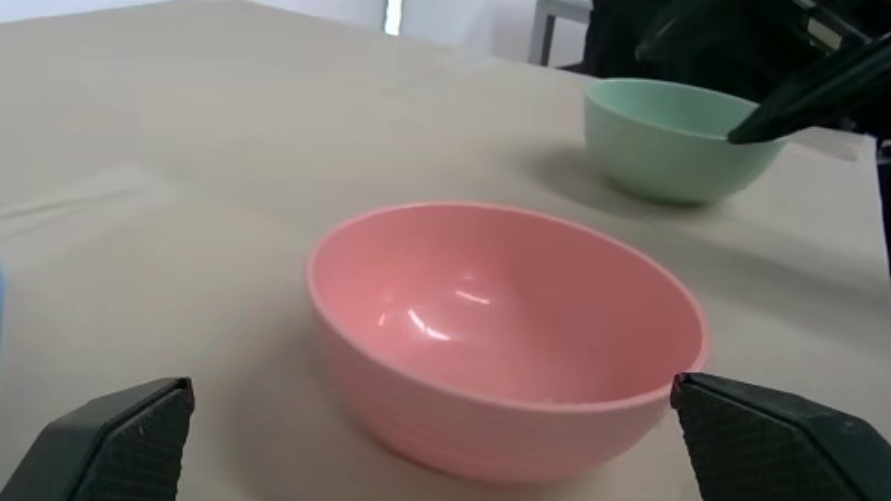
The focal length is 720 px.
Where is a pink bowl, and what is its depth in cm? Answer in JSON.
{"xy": [506, 344], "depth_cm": 28.6}
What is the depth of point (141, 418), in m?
0.08
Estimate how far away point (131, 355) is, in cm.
28.1
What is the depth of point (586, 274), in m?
0.28
